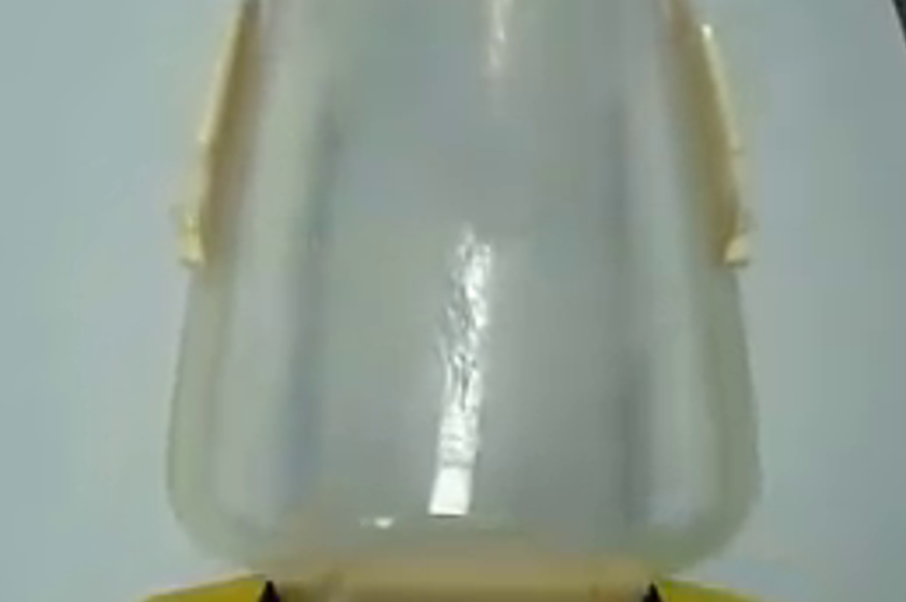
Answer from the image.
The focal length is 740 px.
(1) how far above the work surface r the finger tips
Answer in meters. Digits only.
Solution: 0.098
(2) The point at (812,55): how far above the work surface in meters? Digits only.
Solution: 0.000
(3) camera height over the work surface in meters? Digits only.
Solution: 0.232
